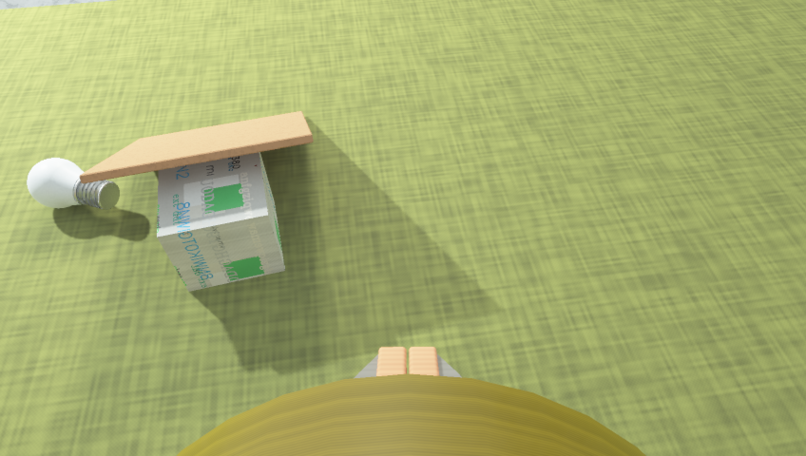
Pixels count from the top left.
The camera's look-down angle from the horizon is 51°.
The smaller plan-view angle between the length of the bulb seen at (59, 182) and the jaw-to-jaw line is 17°.
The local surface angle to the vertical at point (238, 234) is 0°.
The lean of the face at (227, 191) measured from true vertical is 90°.
